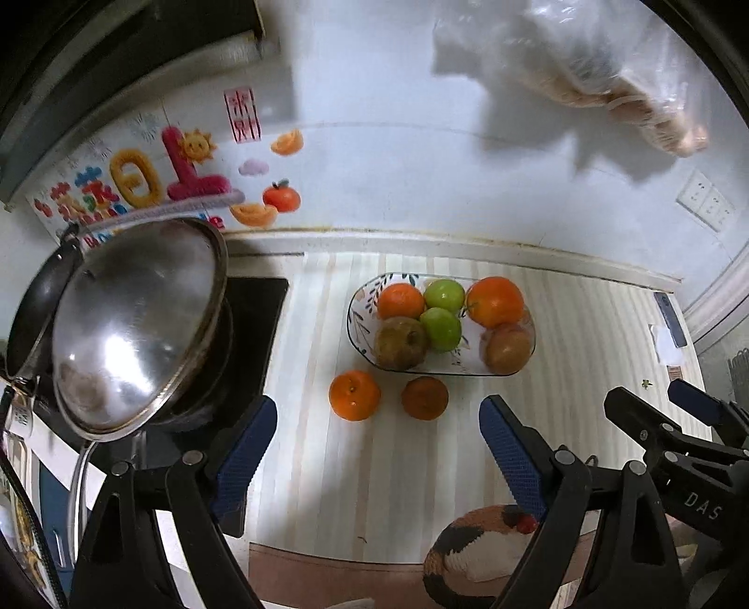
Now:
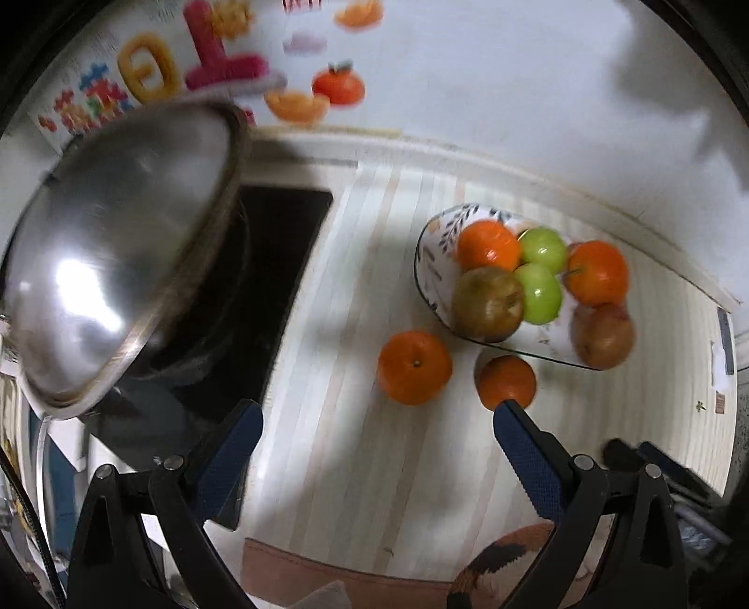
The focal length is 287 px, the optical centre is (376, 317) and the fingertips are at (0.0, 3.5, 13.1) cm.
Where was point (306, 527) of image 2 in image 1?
[295, 529]
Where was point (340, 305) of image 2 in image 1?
[301, 361]
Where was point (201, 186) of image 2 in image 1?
[202, 288]
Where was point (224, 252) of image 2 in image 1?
[218, 330]
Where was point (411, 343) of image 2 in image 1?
[347, 378]
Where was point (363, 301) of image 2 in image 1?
[317, 356]
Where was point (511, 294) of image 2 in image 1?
[409, 334]
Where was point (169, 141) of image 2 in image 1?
[173, 256]
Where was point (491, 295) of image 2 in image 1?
[395, 338]
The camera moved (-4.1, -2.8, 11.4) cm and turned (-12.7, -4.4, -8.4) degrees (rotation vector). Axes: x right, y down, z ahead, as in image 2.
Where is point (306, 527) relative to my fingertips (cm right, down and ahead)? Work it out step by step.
Same point in image 1: (295, 529)
Lens distortion: significant, but it mostly cancels in the depth
Without the rotation = (295, 529) rotated by (12.7, 4.4, 8.4) degrees = (305, 430)
Disparity in y = 430 - 527 = -97 px
Pixels from centre = 430 - 317 = 113 px
Depth = (focal length × move down - pixels from centre × move ahead) / disparity = (287 × (-2.8) - 113 × 11.4) / (-97) = (-803.6 - 1288.2) / (-97) = -2091.8 / (-97) = 21.6 cm
Right of the camera ≈ -6.6 cm
Down from the camera ≈ 20.1 cm
Offset = (right, down, depth) - fingertips = (-6.6, 20.1, 21.6) - (0.0, 3.5, 13.1) = (-6.6, 16.6, 8.5) cm
Between the fingers? no
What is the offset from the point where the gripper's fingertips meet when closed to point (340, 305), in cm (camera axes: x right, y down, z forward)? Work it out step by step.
Same point in image 1: (301, 361)
Lens distortion: too large to triangulate
Depth by eye ≈ 28.8 cm
Right of the camera = (x - centre x) × depth / focal length = (340 - 376) × 28.8 / 287 = -3.6 cm
Down from the camera = (y - centre y) × depth / focal length = (305 - 317) × 28.8 / 287 = -1.2 cm
Offset = (right, down, depth) - fingertips = (-3.6, -1.2, 28.8) - (0.0, 3.5, 13.1) = (-3.6, -4.7, 15.7) cm
Between the fingers? no
